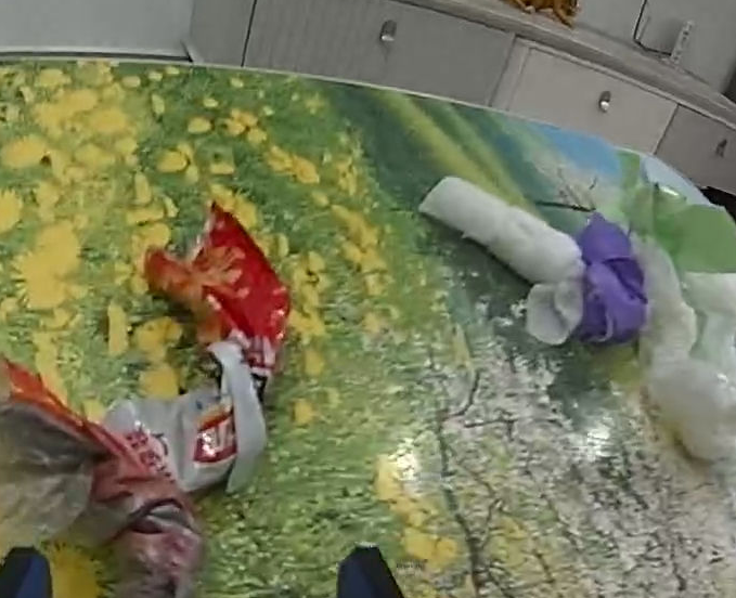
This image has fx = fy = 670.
Is the point at x=425, y=495 nearer to the camera than the point at x=254, y=24, or the other way round? The point at x=425, y=495.
What is the depth value of the point at x=341, y=16? A rough figure will do. 47 inches.
Which of the two, the point at x=696, y=231 or the point at x=482, y=445, is further from the camera? The point at x=696, y=231.
